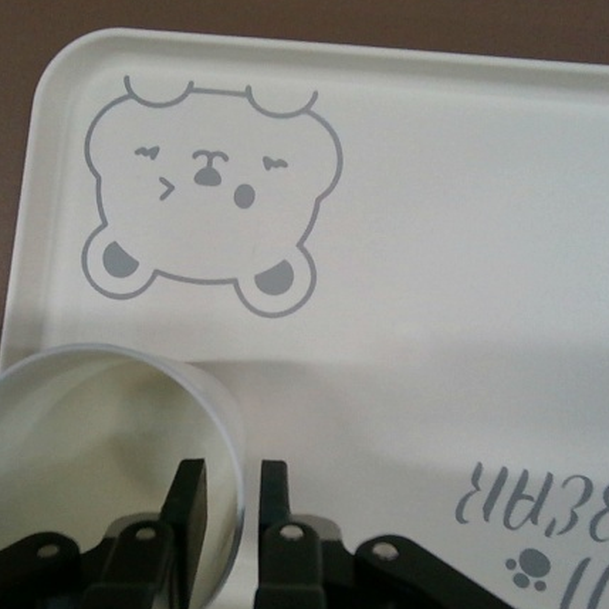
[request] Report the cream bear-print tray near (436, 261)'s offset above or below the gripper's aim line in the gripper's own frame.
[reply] Up: 2.9in
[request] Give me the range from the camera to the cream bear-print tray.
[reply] Approximately 8.3in
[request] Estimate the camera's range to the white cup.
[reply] Approximately 7.2in
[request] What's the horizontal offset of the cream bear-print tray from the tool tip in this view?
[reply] Right: 3.0in
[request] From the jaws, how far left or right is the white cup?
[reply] Left: 2.1in
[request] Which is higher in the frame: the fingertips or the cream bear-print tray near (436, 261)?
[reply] The cream bear-print tray near (436, 261)
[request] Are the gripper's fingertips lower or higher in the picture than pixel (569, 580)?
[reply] Higher
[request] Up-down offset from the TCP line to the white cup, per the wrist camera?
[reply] Up: 0.5in
